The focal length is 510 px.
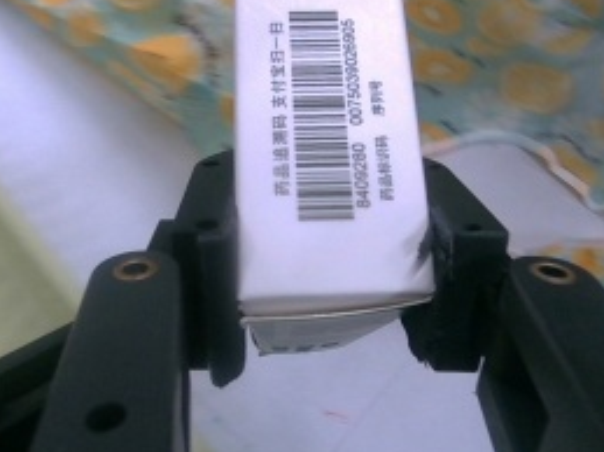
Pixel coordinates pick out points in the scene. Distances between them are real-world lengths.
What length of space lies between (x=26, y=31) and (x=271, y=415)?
0.291 metres

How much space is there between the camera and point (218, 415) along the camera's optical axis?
23.2 centimetres

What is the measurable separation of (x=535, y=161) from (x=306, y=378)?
0.222 meters

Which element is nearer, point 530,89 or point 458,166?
point 458,166

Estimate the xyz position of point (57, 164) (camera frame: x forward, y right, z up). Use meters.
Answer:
(0.284, -0.140, 0.035)

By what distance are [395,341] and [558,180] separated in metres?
0.171

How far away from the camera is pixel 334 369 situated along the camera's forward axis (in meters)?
0.253

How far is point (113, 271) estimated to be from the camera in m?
0.075

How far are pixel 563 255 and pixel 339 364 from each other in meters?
0.159

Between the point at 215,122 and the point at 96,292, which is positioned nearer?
the point at 96,292

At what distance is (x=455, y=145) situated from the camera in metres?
0.345

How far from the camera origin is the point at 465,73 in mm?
377

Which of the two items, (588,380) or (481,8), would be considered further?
(481,8)

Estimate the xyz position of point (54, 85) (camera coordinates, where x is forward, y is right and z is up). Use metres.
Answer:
(0.312, -0.154, 0.088)

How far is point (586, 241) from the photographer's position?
0.321 metres

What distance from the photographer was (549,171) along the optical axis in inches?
13.65

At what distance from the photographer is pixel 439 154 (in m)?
0.339
